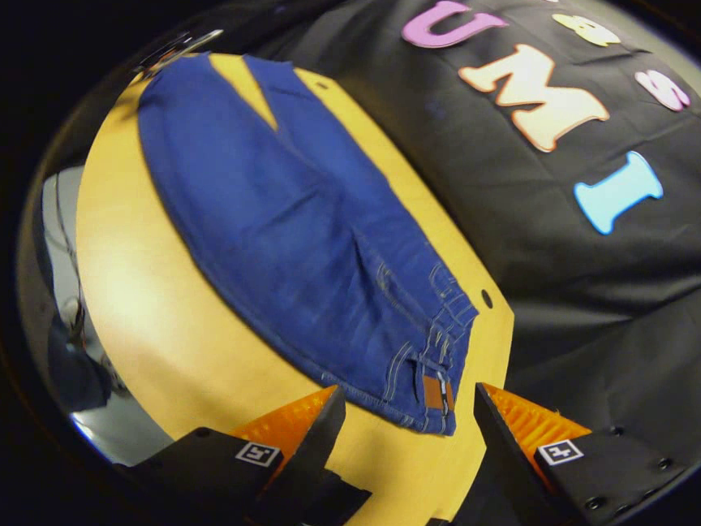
Camera distance of pixel <255, 243>? Reply in plain English. The camera is 0.22m from pixel <255, 243>.
What's the camera depth reading for pixel <424, 342>? Reply in plain English. Pixel <424, 342> sits about 0.28m away.
Tell me the distance from the camera to pixel <604, 309>. Reply in plain English. Estimated at 0.51m.
Quick one: pixel <296, 206> nearer the lens than pixel <550, 185>? Answer yes or no. yes
I'd like the distance from the camera to pixel <564, 370>. Reply in plain English. Depth: 0.56m.
how far away is pixel <512, 318> from pixel <424, 342>
Reply in plain English. Roughly 0.53m.
